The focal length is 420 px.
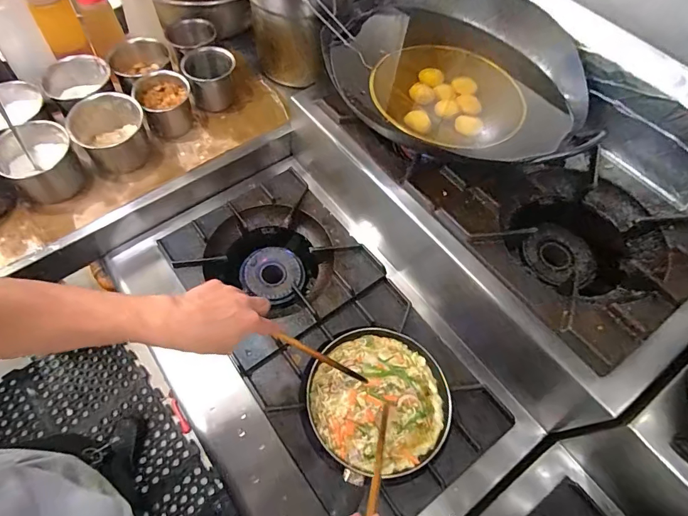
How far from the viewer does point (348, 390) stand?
2.005 ft

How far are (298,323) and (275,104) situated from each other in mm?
463

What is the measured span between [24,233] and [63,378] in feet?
2.716

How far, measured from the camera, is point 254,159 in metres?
0.806

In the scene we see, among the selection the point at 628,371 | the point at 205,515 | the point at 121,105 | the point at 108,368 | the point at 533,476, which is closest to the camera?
the point at 628,371

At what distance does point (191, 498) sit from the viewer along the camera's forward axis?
114.7 centimetres

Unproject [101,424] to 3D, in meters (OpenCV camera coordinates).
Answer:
(-0.741, 0.507, 1.204)

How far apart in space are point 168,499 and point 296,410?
810 millimetres

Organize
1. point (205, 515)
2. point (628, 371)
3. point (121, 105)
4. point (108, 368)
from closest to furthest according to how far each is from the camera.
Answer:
point (628, 371), point (121, 105), point (205, 515), point (108, 368)

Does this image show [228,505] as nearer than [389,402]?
No

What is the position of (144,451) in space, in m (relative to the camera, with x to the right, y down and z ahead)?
(-0.594, 0.572, 1.181)

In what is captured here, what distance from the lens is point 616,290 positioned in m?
0.620

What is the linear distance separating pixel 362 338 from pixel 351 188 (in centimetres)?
34.0

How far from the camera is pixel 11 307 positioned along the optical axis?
1.079 ft

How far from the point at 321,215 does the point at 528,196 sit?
35.2cm

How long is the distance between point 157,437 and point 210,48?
107.9 cm

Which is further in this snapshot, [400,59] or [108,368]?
[108,368]

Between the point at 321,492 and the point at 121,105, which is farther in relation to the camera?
the point at 121,105

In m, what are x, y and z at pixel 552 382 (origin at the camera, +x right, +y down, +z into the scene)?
(0.317, 0.192, 0.670)

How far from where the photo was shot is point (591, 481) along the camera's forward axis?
0.616 metres

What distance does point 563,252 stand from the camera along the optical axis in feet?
2.315

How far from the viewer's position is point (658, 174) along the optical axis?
698 millimetres

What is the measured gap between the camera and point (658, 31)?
67.4cm
